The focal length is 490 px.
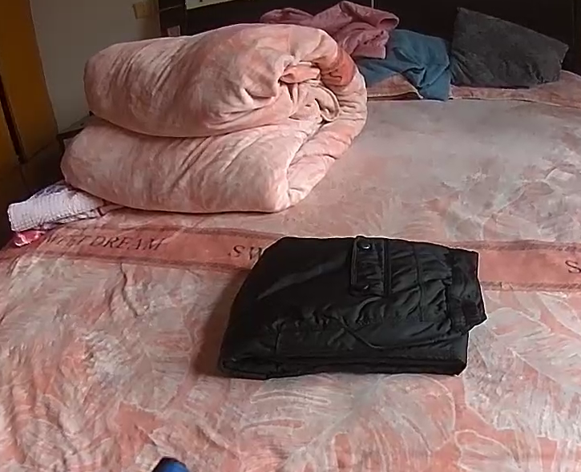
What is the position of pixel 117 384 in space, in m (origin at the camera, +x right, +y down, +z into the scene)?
(-0.258, 0.200, 0.663)

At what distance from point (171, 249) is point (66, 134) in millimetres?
1650

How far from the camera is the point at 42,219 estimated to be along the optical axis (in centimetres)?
117.7

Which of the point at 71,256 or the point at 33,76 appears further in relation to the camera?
the point at 33,76

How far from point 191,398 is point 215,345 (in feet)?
0.32

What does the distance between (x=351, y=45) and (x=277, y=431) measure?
1496 mm

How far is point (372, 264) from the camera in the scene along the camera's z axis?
66.2cm

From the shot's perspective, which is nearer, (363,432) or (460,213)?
(363,432)

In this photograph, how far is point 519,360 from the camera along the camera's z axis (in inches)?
21.94

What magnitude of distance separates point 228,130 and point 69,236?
1.526 feet

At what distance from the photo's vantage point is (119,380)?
2.193ft

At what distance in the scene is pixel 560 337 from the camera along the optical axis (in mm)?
576

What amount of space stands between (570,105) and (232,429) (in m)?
1.54

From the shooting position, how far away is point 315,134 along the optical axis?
1184mm

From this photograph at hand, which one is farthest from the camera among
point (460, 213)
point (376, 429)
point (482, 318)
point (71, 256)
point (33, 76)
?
point (33, 76)

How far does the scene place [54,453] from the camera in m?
0.57

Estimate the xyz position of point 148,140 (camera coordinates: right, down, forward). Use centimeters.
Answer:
(-33.3, -22.7, 110.4)

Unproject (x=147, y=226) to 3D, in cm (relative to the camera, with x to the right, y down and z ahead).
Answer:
(-32.0, -3.0, 107.7)

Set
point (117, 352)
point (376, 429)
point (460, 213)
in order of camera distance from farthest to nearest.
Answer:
point (460, 213)
point (117, 352)
point (376, 429)

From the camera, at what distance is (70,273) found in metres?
0.97

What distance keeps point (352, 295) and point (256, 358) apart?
148 mm

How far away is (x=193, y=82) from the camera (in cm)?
99.0

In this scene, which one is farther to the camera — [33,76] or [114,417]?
[33,76]
